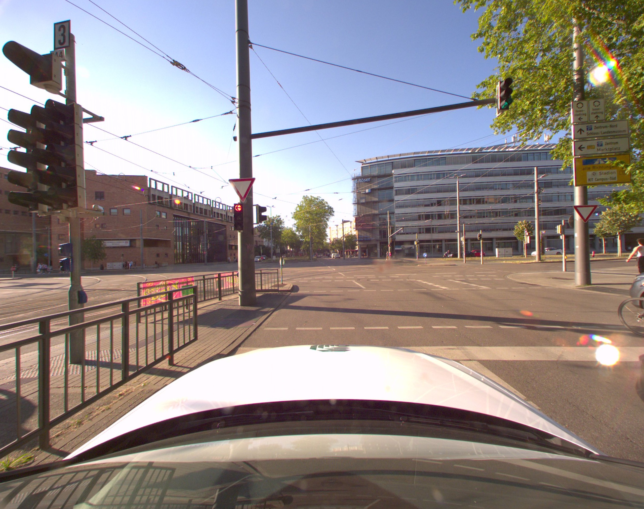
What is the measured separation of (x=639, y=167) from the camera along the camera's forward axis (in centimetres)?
886

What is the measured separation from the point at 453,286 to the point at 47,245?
8346 cm

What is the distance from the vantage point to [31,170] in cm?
335

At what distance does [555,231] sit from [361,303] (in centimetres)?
1773

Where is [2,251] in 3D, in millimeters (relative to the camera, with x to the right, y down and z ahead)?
(-68856, -245, 51209)

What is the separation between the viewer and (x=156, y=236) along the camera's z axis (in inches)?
2204

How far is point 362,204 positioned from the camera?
2527 inches

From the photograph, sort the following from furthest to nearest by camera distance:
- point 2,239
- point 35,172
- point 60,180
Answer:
point 2,239 → point 35,172 → point 60,180

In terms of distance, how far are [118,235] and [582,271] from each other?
72.0m

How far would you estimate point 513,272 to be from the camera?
16.7 metres

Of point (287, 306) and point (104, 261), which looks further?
point (104, 261)

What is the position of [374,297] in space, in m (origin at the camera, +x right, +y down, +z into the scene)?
(1.70, 1.54, 8.54)

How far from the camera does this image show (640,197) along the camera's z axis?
426 inches

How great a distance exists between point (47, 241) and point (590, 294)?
87.8 meters

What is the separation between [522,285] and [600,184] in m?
5.06

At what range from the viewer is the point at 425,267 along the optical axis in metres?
22.5

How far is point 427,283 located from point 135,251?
6207 centimetres

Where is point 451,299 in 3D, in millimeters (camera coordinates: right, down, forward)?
(4068, 1502, 7865)

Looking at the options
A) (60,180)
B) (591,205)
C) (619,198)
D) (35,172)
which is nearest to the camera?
(60,180)

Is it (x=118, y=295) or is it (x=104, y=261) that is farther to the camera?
(x=104, y=261)

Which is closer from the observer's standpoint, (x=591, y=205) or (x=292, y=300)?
(x=292, y=300)

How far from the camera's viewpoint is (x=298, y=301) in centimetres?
811

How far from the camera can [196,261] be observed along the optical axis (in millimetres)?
65996
